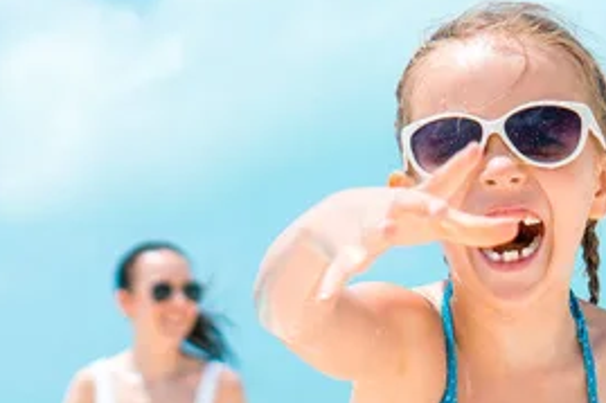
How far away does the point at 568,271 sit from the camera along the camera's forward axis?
256cm

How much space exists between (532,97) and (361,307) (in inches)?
17.7

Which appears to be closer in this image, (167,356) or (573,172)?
(573,172)

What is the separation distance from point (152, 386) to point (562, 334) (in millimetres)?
3297

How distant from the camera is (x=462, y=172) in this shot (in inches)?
86.7

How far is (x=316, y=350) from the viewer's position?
2275mm

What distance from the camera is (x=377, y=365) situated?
242cm

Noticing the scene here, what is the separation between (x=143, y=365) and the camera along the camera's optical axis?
228 inches

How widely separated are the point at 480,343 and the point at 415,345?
0.51ft

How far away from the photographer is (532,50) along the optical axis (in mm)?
2534

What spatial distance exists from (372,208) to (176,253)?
12.8 ft

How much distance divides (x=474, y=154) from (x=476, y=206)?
13cm

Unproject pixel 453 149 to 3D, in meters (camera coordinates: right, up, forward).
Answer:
(0.24, 0.08, 2.38)

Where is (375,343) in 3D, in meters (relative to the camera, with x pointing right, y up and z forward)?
(0.11, -0.22, 2.39)

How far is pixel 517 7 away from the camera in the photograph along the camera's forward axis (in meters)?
2.70

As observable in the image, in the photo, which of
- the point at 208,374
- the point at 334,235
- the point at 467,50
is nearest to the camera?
the point at 334,235

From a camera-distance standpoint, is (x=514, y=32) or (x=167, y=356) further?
(x=167, y=356)

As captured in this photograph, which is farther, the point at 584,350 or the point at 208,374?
the point at 208,374

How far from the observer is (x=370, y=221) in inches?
81.3

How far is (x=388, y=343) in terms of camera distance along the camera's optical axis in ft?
7.96

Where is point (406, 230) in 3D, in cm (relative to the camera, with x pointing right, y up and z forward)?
(14, -4, 204)

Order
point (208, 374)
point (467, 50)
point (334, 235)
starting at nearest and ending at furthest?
point (334, 235) < point (467, 50) < point (208, 374)

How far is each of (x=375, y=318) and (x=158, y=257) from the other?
11.7ft
